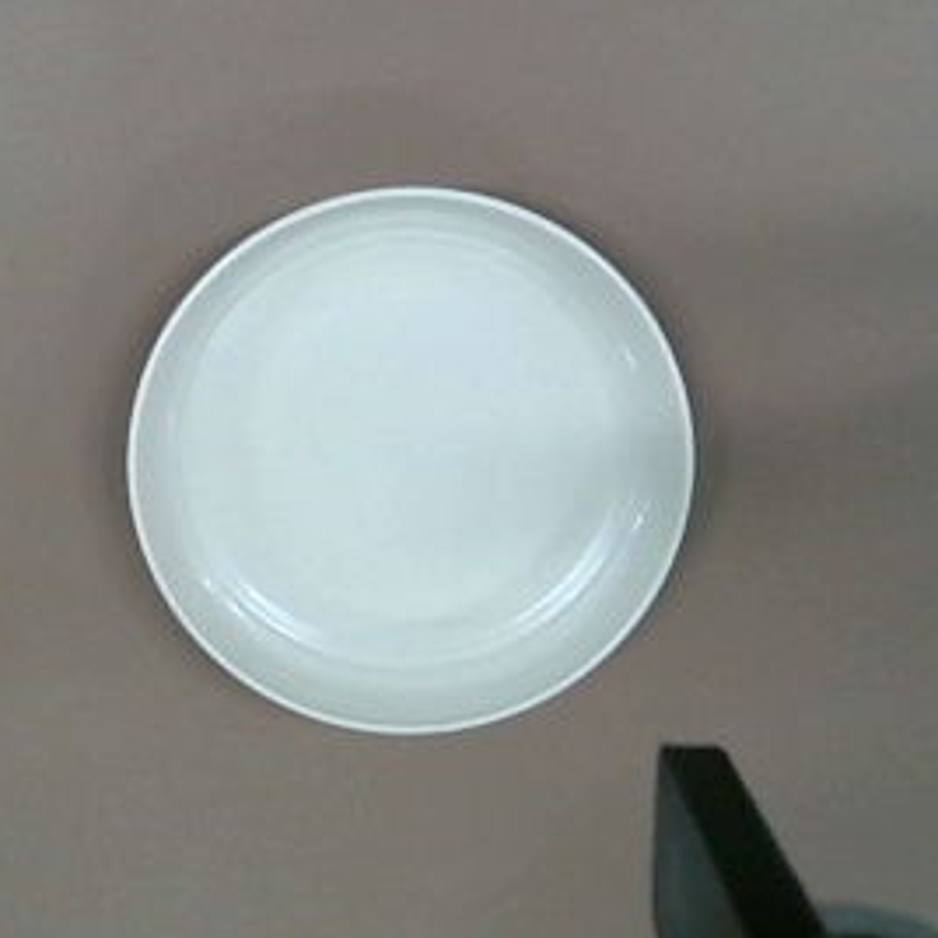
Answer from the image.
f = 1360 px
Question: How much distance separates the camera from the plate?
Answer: The distance between the lens and the plate is 49 cm.

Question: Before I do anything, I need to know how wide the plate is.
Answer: The estimated width of the plate is 20 cm.

